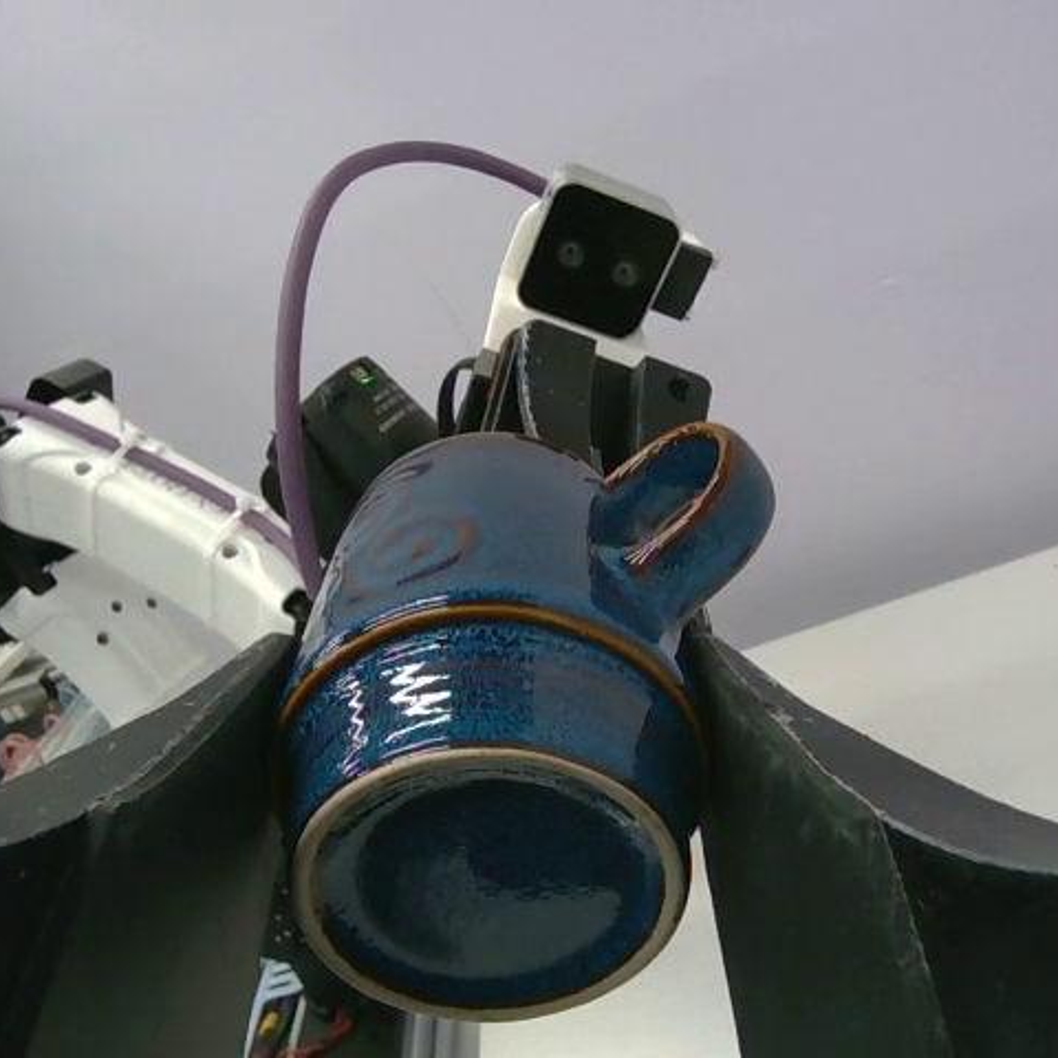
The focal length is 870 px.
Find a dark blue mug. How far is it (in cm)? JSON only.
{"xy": [490, 743], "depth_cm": 10.1}
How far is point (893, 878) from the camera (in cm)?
6.8
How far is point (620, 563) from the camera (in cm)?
13.3
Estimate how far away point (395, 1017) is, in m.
0.531
